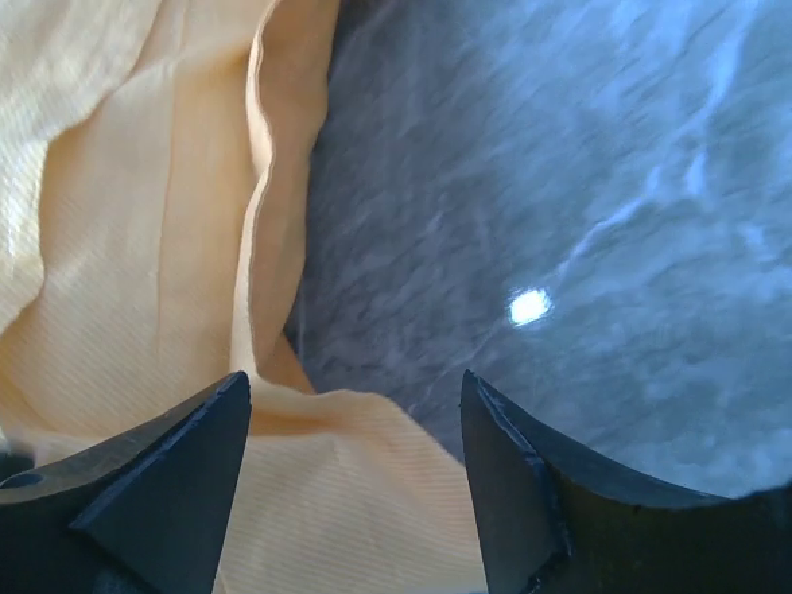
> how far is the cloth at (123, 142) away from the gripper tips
approx. 5.0 inches
